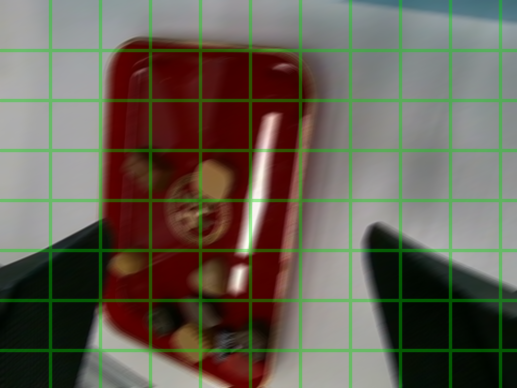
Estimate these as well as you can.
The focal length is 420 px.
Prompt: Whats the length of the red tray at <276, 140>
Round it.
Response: I'd put the red tray at <276, 140> at 0.24 meters.

